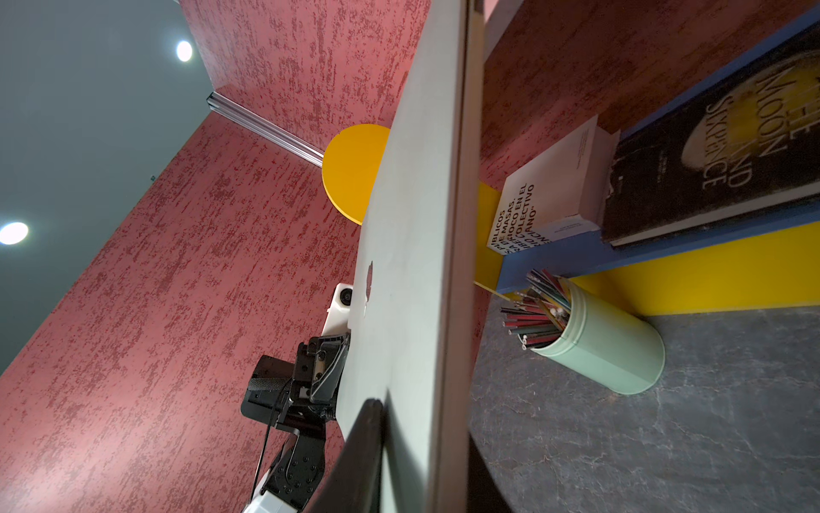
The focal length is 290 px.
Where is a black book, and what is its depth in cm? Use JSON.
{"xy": [727, 157], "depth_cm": 25.2}
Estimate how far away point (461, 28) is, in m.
0.071
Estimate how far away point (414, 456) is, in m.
0.057
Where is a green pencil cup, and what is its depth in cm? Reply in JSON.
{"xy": [607, 346], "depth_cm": 36.2}
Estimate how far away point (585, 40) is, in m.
0.397
